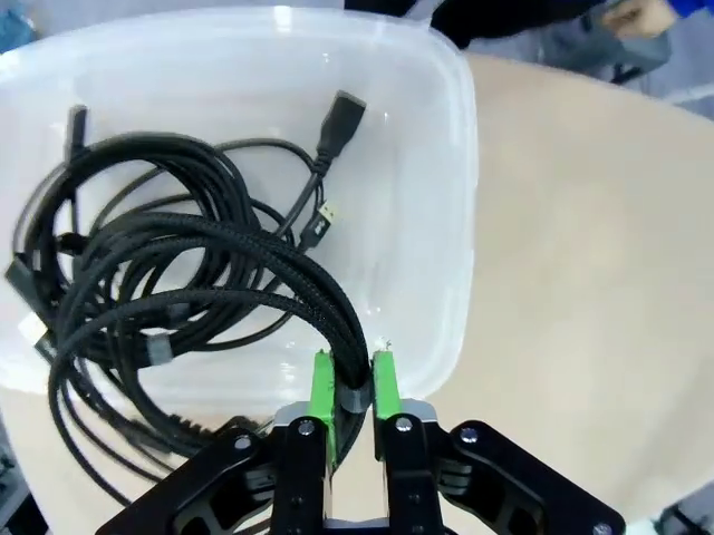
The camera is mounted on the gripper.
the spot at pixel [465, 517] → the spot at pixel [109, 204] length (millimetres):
460
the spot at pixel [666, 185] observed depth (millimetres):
340
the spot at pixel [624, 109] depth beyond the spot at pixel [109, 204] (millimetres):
47
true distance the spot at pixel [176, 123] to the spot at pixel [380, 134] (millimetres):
154
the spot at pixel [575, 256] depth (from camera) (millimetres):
338
